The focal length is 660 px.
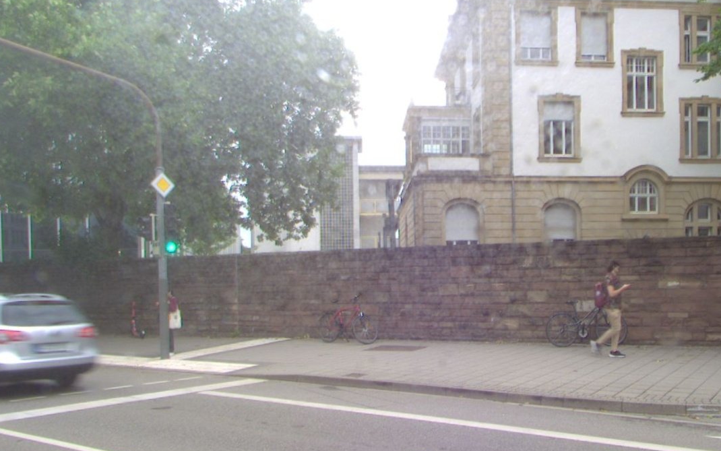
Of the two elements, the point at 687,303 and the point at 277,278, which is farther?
the point at 277,278

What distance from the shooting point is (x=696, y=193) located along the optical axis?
1195 inches

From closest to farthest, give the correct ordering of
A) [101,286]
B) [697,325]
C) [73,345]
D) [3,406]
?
[3,406], [73,345], [697,325], [101,286]

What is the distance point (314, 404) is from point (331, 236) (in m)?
46.8

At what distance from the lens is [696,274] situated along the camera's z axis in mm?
13248

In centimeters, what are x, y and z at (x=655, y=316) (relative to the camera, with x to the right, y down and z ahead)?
(635, 186, 1359)

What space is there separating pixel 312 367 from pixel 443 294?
4.77 m

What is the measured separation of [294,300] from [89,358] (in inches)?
328

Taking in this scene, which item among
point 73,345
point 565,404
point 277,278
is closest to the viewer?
point 565,404

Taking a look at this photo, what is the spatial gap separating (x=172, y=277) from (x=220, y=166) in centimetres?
882

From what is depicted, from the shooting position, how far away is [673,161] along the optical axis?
100 feet

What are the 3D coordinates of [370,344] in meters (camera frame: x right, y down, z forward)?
(0.26, 2.75, 15.74)

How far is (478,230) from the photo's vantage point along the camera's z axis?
30.7m

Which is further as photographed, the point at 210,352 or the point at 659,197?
the point at 659,197

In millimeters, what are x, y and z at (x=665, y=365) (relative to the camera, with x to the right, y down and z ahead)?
(5267, 2310, 10815)

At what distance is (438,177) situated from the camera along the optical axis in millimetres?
30320

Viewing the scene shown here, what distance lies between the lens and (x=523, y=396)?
8.93 metres

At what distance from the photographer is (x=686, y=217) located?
30.5 m

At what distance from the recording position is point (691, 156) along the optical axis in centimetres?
3083

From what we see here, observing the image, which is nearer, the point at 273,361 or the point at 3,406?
the point at 3,406

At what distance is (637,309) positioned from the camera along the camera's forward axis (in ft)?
45.1

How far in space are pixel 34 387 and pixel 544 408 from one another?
8.11 meters

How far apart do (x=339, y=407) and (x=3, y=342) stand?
472 centimetres
